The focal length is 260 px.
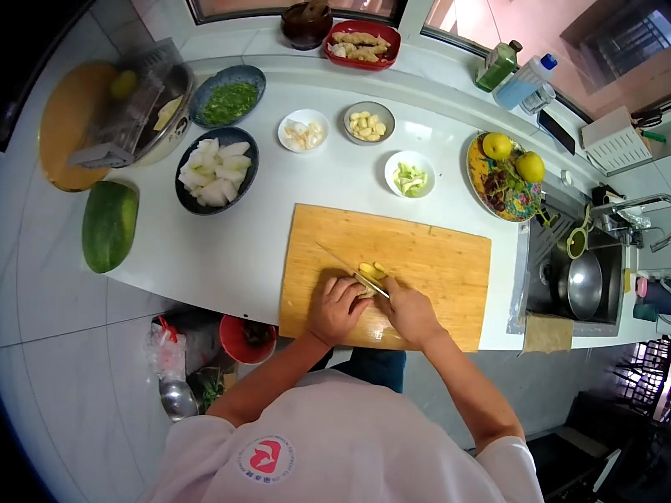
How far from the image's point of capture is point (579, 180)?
1.885 ft

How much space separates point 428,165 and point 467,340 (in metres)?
0.409

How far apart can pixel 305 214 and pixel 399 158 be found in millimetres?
246

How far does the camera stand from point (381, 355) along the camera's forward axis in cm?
73.9

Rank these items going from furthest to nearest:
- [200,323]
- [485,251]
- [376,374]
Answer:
1. [200,323]
2. [376,374]
3. [485,251]

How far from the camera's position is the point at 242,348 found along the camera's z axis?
127.3 centimetres

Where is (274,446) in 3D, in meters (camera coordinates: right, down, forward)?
(-0.061, 0.168, 0.174)

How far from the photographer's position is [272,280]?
0.524 meters

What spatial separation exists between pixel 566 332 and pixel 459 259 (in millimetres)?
510

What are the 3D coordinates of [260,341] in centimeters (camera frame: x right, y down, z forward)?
(-43.6, 49.6, 134.8)

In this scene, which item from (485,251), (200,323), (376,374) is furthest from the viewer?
(200,323)

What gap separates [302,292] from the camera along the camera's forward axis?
20.01 inches

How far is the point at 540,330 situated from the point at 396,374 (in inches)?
17.82

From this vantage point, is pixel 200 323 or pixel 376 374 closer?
pixel 376 374

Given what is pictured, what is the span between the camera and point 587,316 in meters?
0.629

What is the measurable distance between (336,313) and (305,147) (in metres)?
0.365

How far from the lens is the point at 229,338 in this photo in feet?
3.835

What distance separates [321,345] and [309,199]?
11.83 inches

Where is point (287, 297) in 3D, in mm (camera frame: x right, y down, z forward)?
(-98, 91, 506)

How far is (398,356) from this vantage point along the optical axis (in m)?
0.759

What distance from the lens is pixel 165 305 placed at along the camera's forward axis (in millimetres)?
1020

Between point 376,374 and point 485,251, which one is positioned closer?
point 485,251
